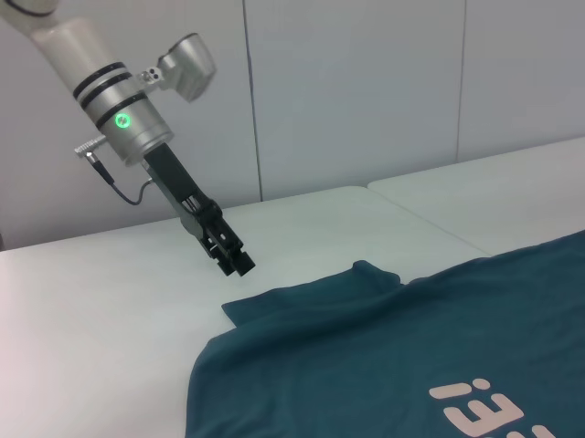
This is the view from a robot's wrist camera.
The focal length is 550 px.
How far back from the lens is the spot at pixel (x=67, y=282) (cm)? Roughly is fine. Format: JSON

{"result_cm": 68}

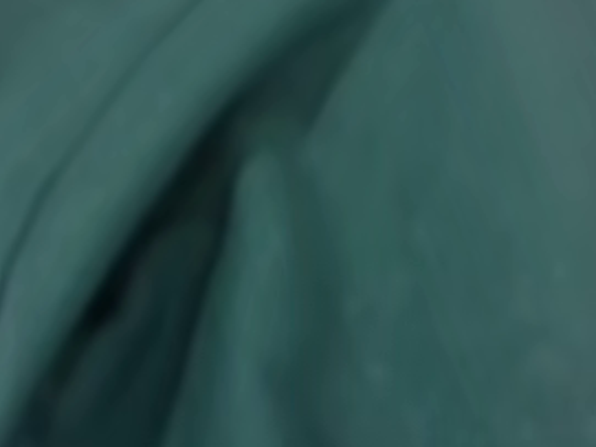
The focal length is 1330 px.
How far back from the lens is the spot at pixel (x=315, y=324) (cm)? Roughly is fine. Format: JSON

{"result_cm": 23}

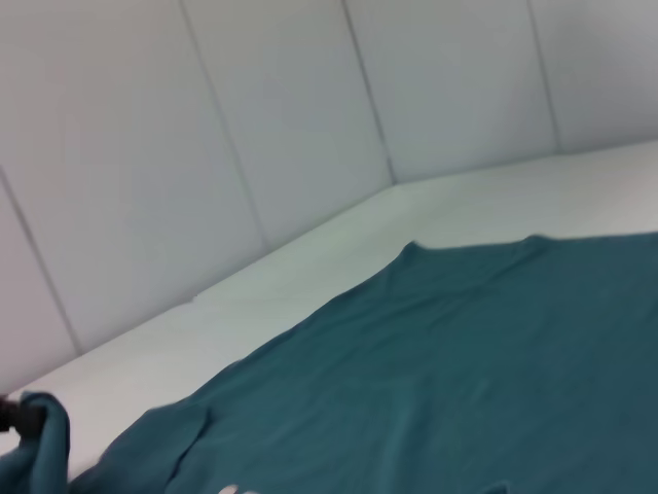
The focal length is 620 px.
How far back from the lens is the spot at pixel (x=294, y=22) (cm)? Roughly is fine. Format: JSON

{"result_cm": 123}

